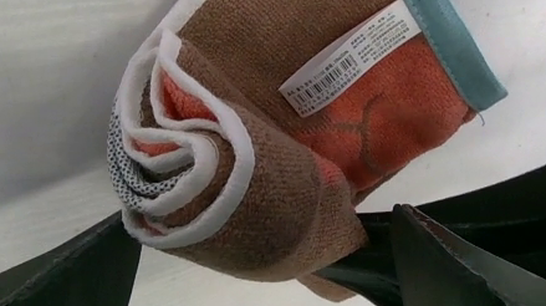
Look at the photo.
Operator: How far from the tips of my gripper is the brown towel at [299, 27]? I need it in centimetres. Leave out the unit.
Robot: 6.5
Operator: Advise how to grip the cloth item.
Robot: Pinch a fold firmly and lift.
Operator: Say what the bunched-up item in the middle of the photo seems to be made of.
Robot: It seems to be made of soft, fuzzy fabric, like terry cloth.
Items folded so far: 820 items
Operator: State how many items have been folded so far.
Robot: So far, 820 items have been folded.
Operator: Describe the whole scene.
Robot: A brown and orange-red towel with white and teal edging lies bunched up on a pale surface. A white label with a barcode is attached to it. Black gripper parts reach in from the lower corners, and the one on the right is up against the cloth.
